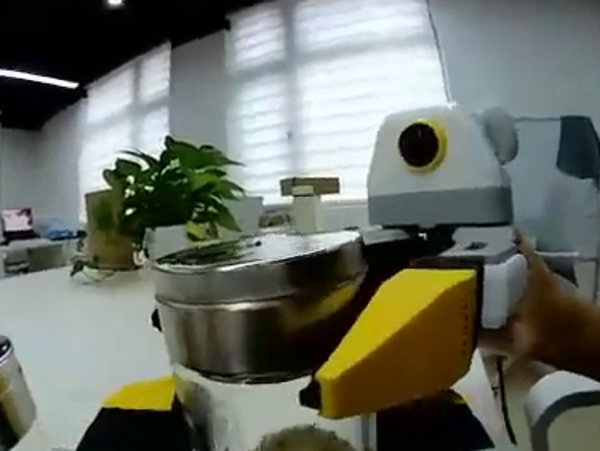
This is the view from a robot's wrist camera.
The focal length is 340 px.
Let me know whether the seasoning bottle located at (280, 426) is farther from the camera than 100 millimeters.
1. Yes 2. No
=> 2
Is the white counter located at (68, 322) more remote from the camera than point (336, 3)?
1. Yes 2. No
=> 2
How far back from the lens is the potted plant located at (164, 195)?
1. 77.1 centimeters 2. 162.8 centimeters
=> 1
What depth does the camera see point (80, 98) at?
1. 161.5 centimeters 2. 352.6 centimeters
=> 2
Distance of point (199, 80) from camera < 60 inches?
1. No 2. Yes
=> 1
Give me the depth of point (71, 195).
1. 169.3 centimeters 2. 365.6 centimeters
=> 2
